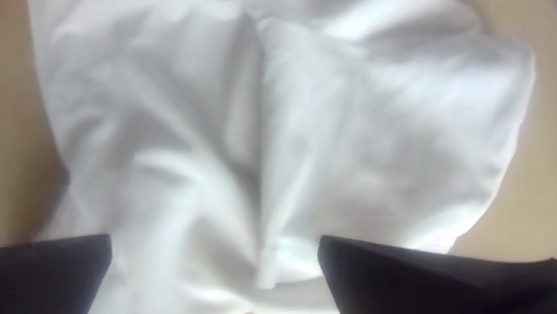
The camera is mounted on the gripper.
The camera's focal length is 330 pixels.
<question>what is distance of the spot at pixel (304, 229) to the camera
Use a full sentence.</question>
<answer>By my estimate, the spot at pixel (304, 229) is 231 millimetres from the camera.</answer>
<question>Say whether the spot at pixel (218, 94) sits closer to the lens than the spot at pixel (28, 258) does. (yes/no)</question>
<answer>no</answer>
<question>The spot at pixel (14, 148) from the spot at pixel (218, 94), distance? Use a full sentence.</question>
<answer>The spot at pixel (218, 94) lies at a distance from the spot at pixel (14, 148) of about 210 millimetres.</answer>
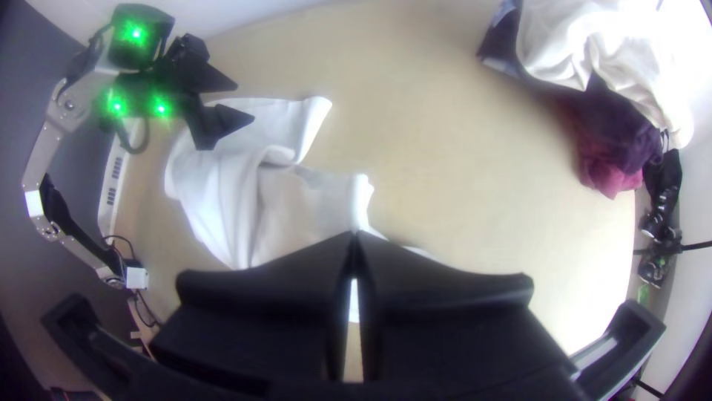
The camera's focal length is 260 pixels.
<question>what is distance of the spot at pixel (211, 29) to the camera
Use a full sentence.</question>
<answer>By my estimate, the spot at pixel (211, 29) is 690 millimetres from the camera.</answer>
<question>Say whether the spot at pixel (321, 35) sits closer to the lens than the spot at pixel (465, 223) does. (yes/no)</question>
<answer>no</answer>
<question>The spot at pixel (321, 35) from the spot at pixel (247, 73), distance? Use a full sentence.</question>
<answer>The spot at pixel (247, 73) lies at a distance from the spot at pixel (321, 35) of about 172 millimetres.</answer>
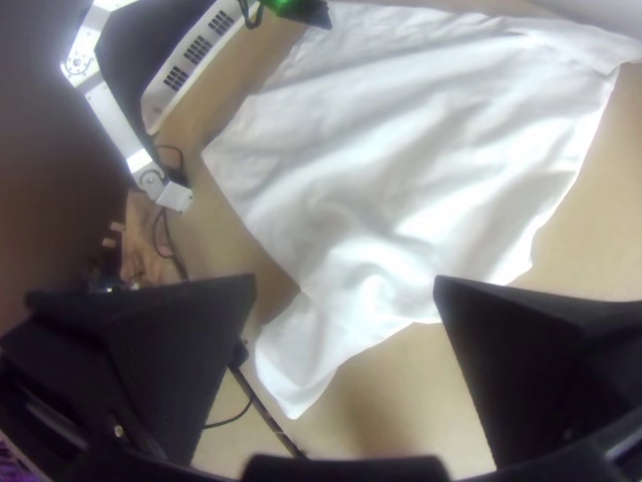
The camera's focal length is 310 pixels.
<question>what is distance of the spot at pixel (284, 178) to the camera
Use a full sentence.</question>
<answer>By my estimate, the spot at pixel (284, 178) is 456 millimetres from the camera.</answer>
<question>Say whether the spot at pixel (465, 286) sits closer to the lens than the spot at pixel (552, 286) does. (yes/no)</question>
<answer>yes</answer>
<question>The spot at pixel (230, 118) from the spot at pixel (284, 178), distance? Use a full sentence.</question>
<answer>The spot at pixel (284, 178) lies at a distance from the spot at pixel (230, 118) of about 223 millimetres.</answer>
